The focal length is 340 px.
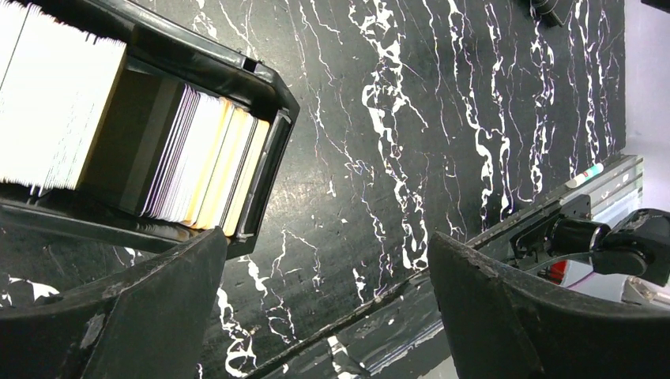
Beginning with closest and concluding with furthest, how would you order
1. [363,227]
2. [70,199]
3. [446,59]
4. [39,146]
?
1. [39,146]
2. [70,199]
3. [363,227]
4. [446,59]

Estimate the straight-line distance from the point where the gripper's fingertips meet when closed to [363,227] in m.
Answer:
0.20

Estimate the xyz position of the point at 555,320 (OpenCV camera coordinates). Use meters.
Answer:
(0.043, 0.024, 0.064)

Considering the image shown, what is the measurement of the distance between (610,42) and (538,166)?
258 millimetres

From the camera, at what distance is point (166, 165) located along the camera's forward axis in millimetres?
211

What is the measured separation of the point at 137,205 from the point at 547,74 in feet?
1.71

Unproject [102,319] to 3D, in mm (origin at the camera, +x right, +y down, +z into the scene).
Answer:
(-47, 26, 70)

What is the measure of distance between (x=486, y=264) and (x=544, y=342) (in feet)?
0.11

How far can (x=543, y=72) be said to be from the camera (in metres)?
0.46

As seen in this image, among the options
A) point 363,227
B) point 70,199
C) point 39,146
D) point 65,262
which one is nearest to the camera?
point 39,146

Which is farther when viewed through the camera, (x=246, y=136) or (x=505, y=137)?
(x=505, y=137)

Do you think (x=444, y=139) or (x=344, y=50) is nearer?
(x=344, y=50)

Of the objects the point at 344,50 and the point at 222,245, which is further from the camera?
the point at 344,50

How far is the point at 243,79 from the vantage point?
0.21 meters

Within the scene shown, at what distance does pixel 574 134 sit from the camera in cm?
52.0

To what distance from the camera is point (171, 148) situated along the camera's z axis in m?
0.21

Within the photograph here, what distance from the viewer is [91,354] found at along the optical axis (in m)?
0.07

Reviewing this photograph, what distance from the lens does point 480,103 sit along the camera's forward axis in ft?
1.34

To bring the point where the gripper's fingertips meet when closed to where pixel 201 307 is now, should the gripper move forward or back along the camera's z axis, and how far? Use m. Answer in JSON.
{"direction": "back", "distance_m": 0.026}

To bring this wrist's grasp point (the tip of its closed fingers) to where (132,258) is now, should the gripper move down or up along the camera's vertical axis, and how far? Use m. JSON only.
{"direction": "down", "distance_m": 0.030}

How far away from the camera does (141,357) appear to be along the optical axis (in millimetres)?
85

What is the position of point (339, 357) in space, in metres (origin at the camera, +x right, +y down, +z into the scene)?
(0.011, 0.171, 0.354)

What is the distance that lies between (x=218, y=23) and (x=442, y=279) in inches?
9.52

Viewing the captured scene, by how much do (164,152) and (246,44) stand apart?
0.12m

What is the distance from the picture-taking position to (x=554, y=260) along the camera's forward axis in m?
0.51

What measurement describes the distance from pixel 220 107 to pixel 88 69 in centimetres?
7.3

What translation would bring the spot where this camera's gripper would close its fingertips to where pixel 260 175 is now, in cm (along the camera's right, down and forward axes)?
(-4.6, -3.0, 9.4)
